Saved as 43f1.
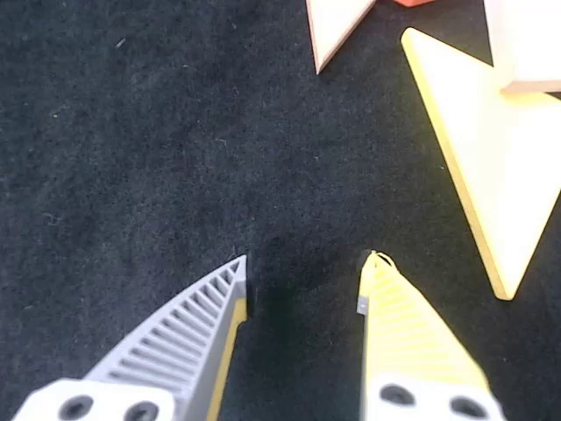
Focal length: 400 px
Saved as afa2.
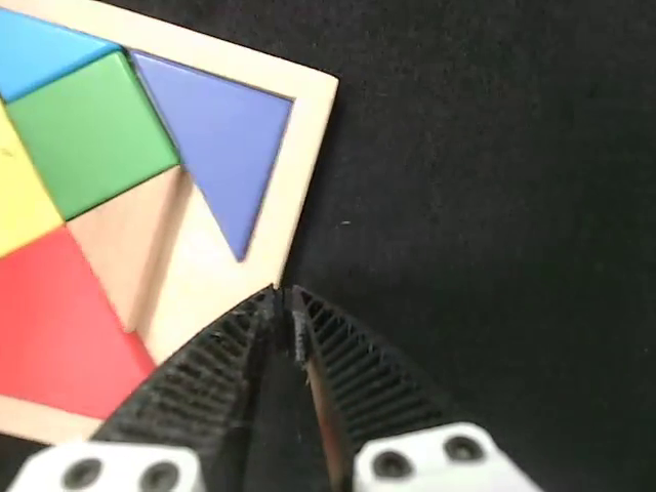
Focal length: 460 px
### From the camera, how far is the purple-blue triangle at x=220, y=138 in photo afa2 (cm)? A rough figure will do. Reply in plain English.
About 14 centimeters from the camera.

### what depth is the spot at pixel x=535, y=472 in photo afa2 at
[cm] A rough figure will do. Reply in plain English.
About 14 centimeters from the camera.

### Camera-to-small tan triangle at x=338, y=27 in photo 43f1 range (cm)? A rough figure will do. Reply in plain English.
13 centimeters, roughly.

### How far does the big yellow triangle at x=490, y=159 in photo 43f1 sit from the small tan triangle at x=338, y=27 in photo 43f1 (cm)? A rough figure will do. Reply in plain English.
Around 7 centimeters.

